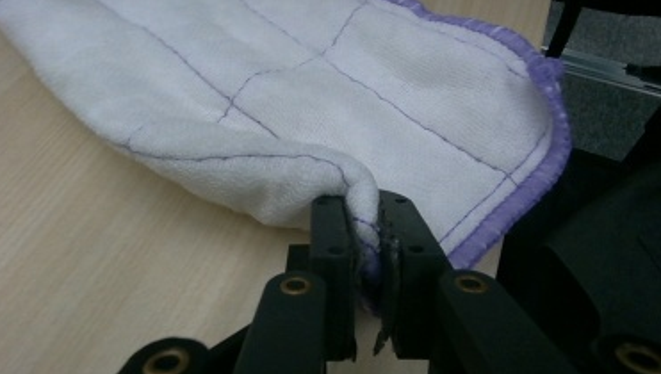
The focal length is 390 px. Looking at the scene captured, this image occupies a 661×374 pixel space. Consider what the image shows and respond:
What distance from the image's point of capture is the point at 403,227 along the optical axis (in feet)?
0.271

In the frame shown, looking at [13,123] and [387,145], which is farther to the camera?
[13,123]

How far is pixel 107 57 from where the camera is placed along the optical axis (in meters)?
0.128

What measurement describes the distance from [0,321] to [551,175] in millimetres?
158

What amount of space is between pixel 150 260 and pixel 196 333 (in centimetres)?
2.7

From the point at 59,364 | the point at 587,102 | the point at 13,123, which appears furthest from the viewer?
the point at 587,102

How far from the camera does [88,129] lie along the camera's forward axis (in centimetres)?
14.1

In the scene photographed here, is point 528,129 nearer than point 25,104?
Yes

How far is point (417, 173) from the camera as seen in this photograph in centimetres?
11.3

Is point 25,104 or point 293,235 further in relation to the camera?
point 25,104

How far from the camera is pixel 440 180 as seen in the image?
0.112 meters

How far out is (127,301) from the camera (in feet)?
0.360

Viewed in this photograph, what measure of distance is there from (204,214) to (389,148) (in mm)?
63

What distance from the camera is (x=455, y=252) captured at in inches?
3.92

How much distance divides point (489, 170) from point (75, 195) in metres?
0.132

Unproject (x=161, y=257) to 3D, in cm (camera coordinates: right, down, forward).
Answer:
(-5.2, 2.1, 11.7)

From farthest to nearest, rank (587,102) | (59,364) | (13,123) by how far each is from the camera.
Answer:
(587,102) > (13,123) > (59,364)

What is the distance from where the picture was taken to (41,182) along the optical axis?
0.129m

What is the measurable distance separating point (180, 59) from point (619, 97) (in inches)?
50.95

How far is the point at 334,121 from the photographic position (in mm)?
121

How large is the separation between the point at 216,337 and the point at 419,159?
0.077m

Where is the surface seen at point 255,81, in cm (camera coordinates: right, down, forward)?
(-2.6, -3.6, 13.4)

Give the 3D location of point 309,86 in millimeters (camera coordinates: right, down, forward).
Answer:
(-7, -34, 133)
